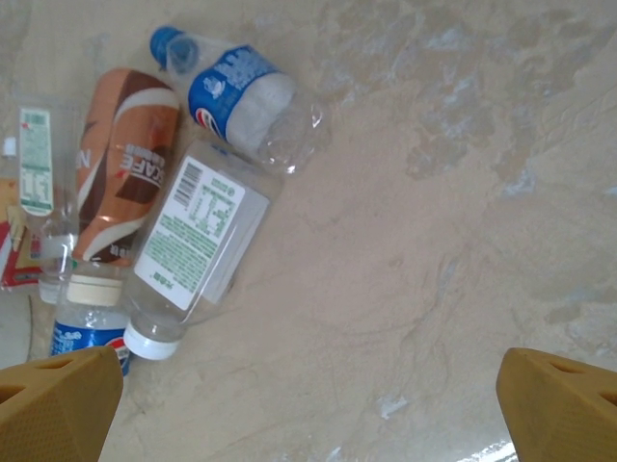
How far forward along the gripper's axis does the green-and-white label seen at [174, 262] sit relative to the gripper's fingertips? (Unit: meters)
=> about 0.149m
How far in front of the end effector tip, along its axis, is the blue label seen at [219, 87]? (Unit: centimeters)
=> about 18.7cm
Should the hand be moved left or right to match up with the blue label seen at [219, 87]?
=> left
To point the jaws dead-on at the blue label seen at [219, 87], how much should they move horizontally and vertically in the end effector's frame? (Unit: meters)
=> 0.058m to the left; 0.045m up
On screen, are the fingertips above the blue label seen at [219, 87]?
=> no
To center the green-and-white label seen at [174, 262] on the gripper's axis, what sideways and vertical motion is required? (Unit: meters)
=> 0.092m to the left; 0.064m down
